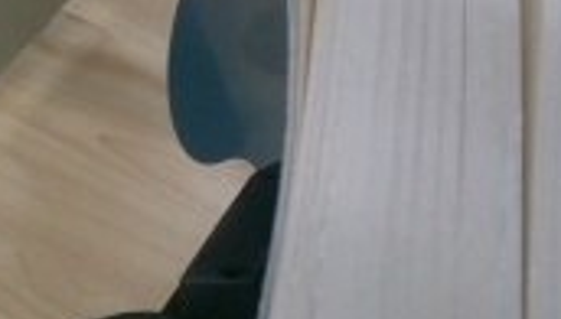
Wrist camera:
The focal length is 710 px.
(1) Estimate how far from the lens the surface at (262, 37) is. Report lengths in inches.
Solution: 9.0 in from the camera.
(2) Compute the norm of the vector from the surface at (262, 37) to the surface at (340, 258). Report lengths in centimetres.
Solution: It comes to 17.2 cm.
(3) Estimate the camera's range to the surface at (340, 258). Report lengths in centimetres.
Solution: Roughly 6.2 cm from the viewpoint.
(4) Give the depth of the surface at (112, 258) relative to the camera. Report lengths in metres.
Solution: Maybe 0.321 m.
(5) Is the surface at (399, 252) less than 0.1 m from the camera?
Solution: Yep
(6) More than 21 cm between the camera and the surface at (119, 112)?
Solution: Yep
